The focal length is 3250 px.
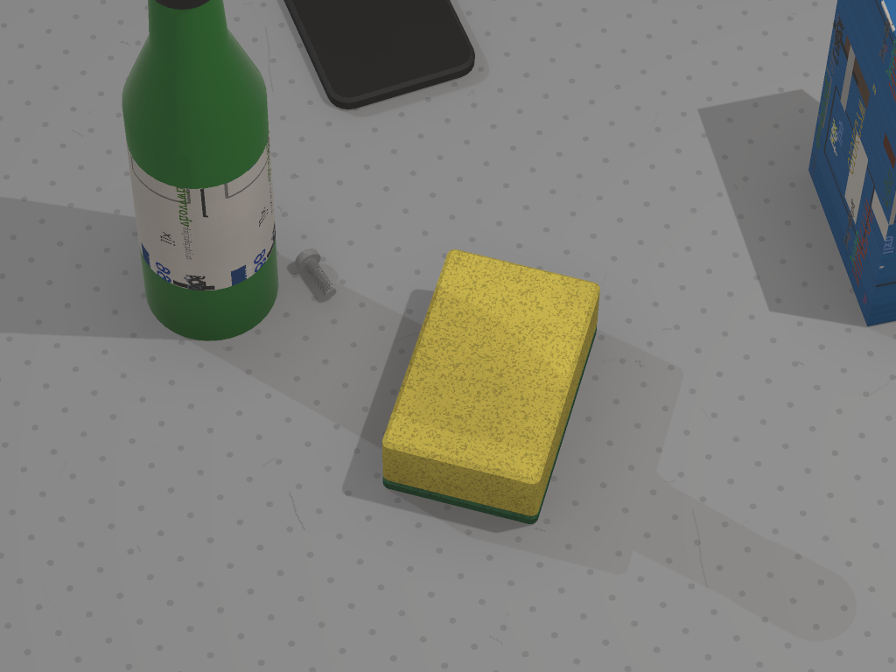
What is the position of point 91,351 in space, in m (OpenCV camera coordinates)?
(-0.158, 0.007, 1.438)

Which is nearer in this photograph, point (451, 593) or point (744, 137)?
point (451, 593)

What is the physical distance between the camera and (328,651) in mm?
1357

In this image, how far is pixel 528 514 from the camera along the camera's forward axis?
1.384 metres

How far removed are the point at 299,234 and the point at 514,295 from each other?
118mm

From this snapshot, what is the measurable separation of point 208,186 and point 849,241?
0.298 m

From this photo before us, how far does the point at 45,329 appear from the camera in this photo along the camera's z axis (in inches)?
56.88

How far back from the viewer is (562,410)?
1.383m

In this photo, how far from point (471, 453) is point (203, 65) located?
0.665 feet

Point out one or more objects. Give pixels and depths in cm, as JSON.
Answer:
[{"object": "bolt", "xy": [315, 271], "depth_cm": 145.3}]

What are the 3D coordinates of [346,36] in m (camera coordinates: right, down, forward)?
(-0.048, -0.141, 1.527)

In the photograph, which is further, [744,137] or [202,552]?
[744,137]

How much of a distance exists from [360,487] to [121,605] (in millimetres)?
116

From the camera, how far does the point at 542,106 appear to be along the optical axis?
1515 mm

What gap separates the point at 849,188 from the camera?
1.433m

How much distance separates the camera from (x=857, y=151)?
1.409 metres

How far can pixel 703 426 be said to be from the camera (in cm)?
142.0
